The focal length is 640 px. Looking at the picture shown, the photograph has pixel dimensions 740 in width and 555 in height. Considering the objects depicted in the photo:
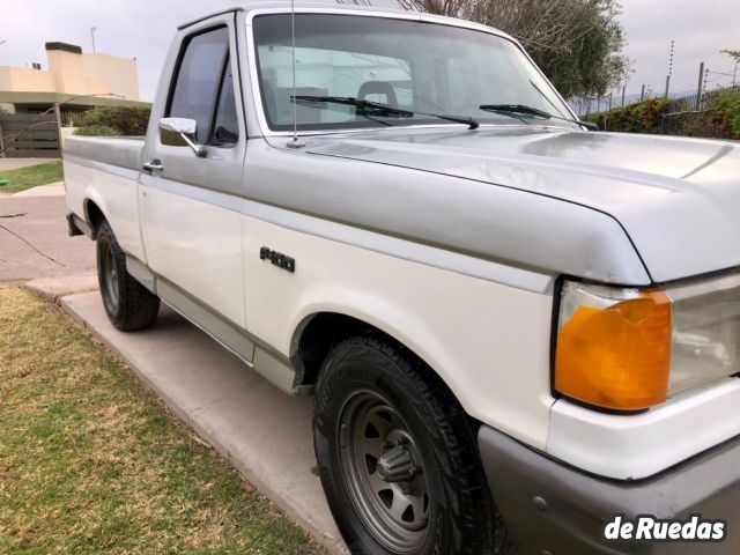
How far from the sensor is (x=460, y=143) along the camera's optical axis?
2.35m

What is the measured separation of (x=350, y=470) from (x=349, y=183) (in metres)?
1.04

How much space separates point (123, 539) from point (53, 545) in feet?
0.86

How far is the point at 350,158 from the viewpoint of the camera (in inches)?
84.7

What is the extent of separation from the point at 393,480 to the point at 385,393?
30cm

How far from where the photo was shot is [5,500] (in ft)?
9.14

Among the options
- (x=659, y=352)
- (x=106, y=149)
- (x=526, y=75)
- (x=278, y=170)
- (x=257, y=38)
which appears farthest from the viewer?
(x=106, y=149)

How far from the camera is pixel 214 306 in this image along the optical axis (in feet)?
10.0

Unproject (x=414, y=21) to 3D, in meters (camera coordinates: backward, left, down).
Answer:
(-3.23, -0.22, -1.29)

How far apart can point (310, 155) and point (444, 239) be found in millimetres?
820

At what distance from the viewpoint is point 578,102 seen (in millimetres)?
22609

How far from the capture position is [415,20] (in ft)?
10.6

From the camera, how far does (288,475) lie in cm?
289

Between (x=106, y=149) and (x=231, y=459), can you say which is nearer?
(x=231, y=459)

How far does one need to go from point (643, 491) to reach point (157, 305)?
13.0ft

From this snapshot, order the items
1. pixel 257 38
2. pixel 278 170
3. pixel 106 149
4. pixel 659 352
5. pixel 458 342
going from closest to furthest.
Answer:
pixel 659 352, pixel 458 342, pixel 278 170, pixel 257 38, pixel 106 149

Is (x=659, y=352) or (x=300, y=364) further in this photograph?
(x=300, y=364)

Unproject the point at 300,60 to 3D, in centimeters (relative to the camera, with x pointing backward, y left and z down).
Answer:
(-284, 31, -96)

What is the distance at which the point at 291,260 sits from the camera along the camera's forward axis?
2303mm

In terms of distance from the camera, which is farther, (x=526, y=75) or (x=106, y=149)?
(x=106, y=149)

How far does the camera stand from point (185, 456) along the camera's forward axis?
3.13 m

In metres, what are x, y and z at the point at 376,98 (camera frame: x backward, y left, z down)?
(-2.97, -0.03, -0.83)

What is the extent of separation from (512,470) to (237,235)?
156 centimetres
